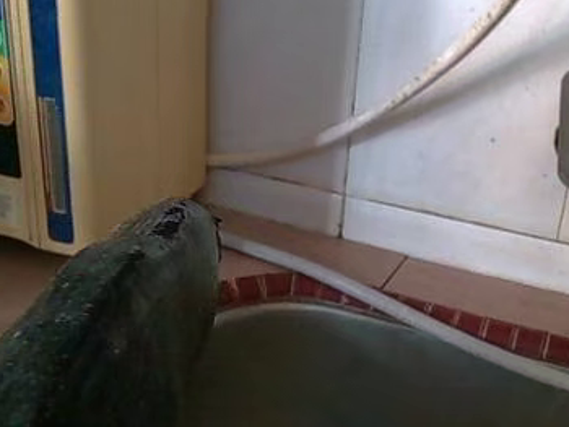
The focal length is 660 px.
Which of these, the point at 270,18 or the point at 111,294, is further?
the point at 270,18

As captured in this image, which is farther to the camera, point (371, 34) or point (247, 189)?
point (247, 189)

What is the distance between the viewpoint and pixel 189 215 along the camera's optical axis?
0.09 metres

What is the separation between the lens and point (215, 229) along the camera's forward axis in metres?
0.10

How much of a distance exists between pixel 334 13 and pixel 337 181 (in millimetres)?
127

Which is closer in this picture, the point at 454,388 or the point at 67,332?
the point at 67,332

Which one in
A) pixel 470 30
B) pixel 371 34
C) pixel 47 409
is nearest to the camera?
pixel 47 409

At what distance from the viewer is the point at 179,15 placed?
446mm

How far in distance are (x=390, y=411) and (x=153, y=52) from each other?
0.28m

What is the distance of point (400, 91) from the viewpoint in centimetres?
44.5

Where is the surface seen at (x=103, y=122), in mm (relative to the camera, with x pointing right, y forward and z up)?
(-106, 396, 54)

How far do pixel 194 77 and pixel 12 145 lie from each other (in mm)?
140

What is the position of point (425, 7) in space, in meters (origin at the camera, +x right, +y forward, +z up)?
(0.098, 0.440, 0.144)

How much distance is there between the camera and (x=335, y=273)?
17.65 inches

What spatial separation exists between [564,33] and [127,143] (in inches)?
11.42

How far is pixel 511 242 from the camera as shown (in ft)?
1.52

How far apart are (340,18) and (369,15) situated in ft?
0.07

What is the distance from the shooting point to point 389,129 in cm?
47.8

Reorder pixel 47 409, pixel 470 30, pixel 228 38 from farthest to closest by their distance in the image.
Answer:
pixel 228 38
pixel 470 30
pixel 47 409

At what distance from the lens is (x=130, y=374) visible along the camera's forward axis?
0.231 ft

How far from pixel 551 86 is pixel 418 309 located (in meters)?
0.17

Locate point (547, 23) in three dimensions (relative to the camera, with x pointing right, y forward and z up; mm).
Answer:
(172, 405, 126)

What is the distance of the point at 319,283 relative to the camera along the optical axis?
0.45 metres
